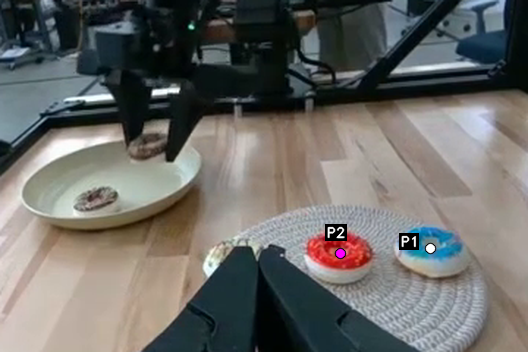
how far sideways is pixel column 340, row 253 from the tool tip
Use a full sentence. Measured left/right from the fingertips, pixel column 340, row 253 sits 0.083 metres to the right.
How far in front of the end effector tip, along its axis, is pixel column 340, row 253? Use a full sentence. Looking down the gripper's axis, the fingertips are behind pixel column 340, row 253 by 0.229 metres.
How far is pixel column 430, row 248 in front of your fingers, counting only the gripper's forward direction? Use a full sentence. Along where the gripper points, the separation between its tips and pixel column 430, row 248 is 0.220 metres.
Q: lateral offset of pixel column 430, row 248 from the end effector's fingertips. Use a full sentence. The side offset from the fingertips to pixel column 430, row 248 works out to 0.147 metres to the right.
